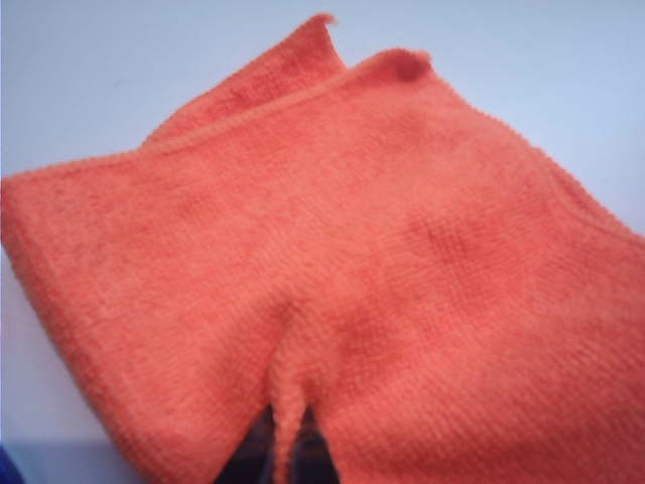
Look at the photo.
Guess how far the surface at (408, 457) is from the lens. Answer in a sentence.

It's about 10.6 cm away.

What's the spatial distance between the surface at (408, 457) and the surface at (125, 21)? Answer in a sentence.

They're about 19.6 cm apart.

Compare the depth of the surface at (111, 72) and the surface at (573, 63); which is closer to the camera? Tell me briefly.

the surface at (111, 72)

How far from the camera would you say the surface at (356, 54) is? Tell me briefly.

Maybe 19.5 cm.

